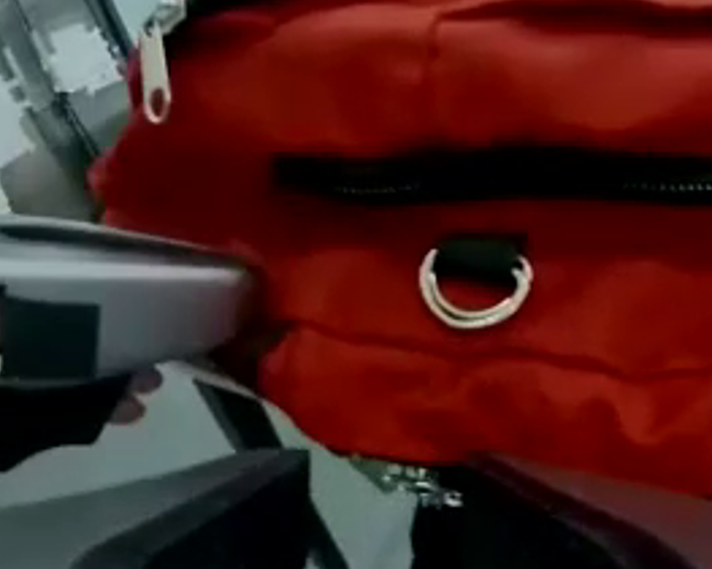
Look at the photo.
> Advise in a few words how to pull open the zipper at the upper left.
Grip its metal pull tab and slide gently.
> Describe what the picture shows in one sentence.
A red fabric bag with zippers and a metal D-ring fills much of the view, with a grey device-like object at the left, a hand partly visible below it, and dark gripper jaws along the bottom edge.
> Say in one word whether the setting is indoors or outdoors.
Indoors
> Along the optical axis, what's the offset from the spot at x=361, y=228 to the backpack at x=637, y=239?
-3.6 centimetres.
